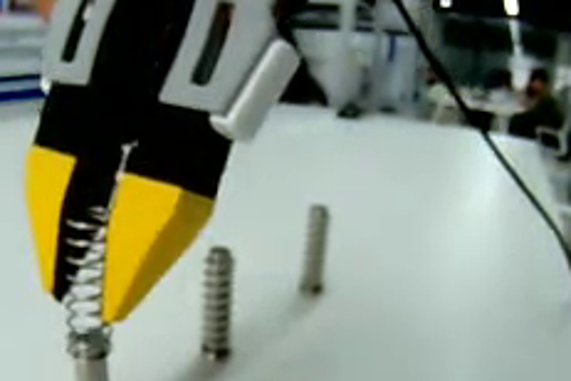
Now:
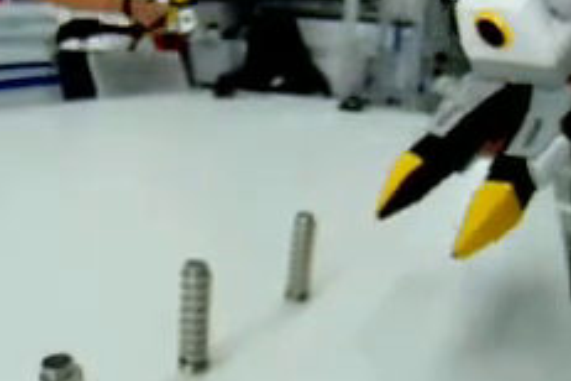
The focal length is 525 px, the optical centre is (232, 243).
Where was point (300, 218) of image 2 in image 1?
[314, 211]
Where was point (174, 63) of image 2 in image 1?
hidden
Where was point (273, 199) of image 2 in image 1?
[282, 196]
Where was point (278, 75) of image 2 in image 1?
hidden
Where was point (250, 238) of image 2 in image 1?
[260, 236]
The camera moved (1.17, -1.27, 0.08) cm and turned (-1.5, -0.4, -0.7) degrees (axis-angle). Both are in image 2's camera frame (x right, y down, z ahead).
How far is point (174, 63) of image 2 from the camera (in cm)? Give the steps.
Match in image 1: hidden, so can't triangulate
Depth ~ 161.1 cm
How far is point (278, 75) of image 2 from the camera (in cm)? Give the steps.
Match in image 1: hidden, so can't triangulate
Depth ~ 214.9 cm
